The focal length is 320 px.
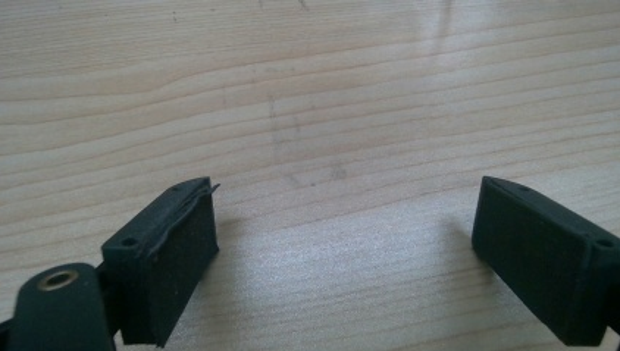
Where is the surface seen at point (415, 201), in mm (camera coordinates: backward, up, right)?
(-115, -10, 38)

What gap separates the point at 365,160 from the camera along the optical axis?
0.122 m

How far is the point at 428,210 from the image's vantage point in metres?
0.113

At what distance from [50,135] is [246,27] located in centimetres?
9.8

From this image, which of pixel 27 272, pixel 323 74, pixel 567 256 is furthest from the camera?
pixel 323 74

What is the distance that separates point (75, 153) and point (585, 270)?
0.162 m

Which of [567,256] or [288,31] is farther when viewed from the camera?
[288,31]

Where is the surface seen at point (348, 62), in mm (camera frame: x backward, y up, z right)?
(-145, 51, 18)

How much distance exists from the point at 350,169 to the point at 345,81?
0.142ft

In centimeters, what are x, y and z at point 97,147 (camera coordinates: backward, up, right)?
(-12.7, 1.1, -8.5)

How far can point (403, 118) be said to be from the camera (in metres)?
0.131

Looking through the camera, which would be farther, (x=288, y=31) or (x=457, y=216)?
(x=288, y=31)

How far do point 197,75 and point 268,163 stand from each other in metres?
0.057

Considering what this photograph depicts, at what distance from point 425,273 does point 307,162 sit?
5.7 centimetres

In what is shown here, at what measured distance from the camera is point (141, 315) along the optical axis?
0.061 metres

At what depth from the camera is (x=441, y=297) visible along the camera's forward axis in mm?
100

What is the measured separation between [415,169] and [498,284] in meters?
0.047

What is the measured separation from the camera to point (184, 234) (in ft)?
0.239

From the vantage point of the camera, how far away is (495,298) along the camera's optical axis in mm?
99

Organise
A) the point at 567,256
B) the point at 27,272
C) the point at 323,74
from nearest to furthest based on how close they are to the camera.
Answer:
1. the point at 567,256
2. the point at 27,272
3. the point at 323,74

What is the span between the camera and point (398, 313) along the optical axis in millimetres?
98

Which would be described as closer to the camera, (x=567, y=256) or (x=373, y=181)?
(x=567, y=256)

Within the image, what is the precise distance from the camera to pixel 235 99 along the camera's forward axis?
0.137 m
